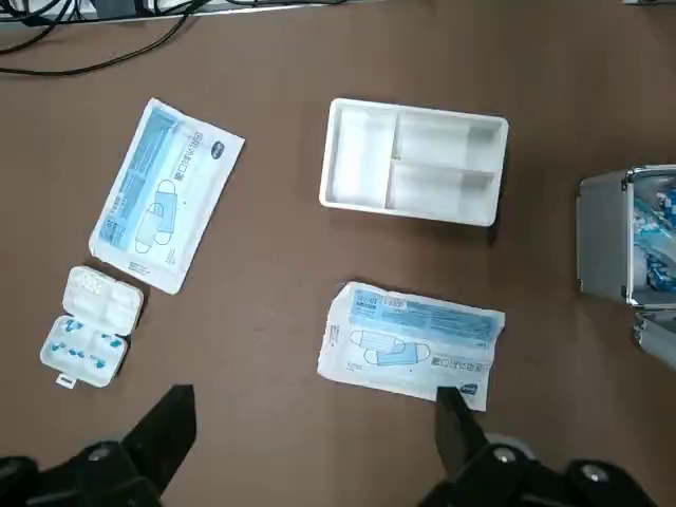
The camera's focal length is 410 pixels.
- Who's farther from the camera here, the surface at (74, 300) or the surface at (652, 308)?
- the surface at (74, 300)
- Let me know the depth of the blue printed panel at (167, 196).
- 57.6 cm
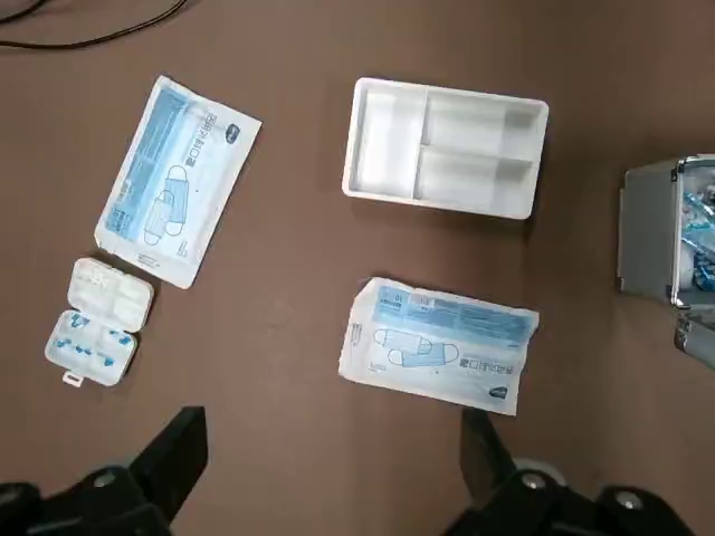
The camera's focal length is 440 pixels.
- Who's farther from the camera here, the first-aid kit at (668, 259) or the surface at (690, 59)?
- the surface at (690, 59)
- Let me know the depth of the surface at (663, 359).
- 57.2 cm
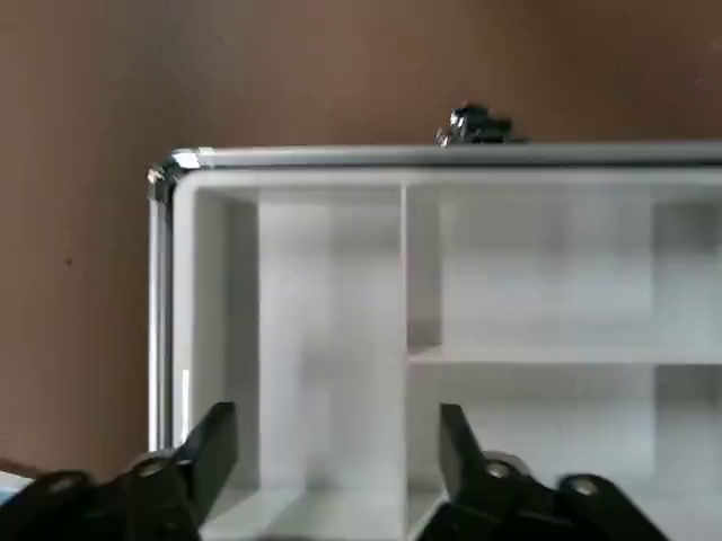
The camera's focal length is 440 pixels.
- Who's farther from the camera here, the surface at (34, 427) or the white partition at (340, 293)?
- the surface at (34, 427)
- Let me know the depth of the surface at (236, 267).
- 20.3 cm
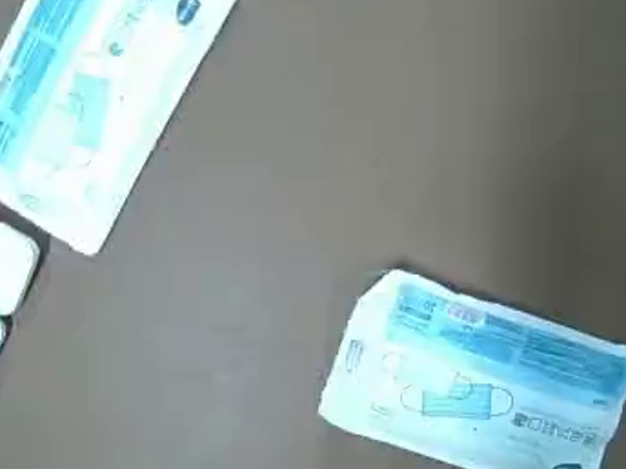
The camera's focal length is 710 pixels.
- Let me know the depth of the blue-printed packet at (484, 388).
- 56.9 cm
